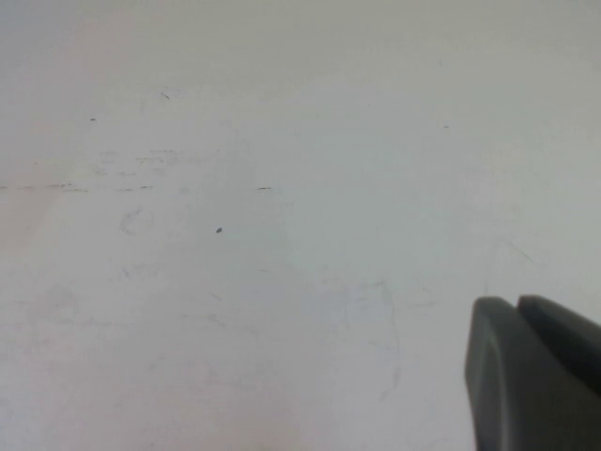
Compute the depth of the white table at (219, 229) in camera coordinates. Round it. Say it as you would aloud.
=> fourteen inches
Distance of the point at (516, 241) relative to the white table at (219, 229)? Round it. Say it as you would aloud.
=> seven inches
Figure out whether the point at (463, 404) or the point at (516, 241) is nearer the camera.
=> the point at (463, 404)
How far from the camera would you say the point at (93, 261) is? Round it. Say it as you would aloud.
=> thirteen inches
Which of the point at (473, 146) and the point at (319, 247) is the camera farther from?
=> the point at (473, 146)
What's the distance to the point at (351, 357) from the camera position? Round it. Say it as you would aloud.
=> eleven inches
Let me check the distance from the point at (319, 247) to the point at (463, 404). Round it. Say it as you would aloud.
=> five inches
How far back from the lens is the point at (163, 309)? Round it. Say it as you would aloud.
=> twelve inches
